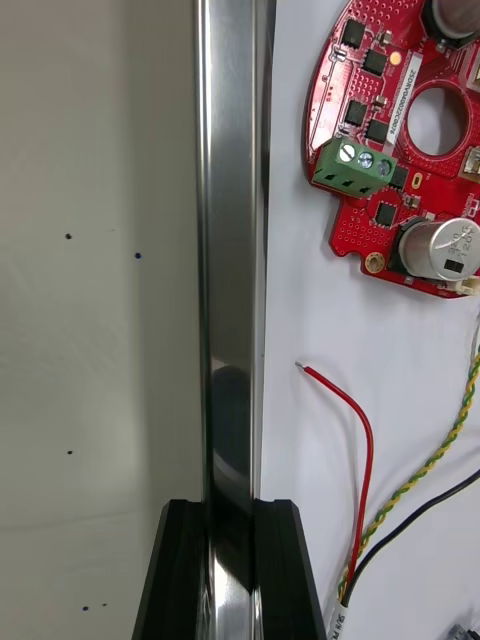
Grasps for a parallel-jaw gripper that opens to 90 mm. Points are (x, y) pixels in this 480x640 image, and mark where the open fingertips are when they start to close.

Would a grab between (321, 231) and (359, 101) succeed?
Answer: Yes

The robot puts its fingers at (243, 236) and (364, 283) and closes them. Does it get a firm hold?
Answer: No

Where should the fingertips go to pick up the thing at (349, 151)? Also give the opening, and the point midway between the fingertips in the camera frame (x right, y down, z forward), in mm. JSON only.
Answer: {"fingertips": [[333, 225], [364, 114]], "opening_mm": 34, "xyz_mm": [37, -46, 123]}

